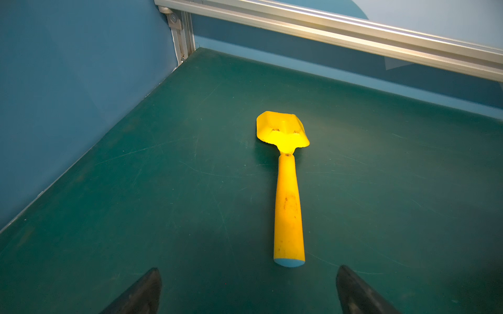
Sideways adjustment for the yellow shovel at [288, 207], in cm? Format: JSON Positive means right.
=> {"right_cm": 3.7}
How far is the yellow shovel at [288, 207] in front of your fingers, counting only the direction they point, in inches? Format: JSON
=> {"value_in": 2.5}
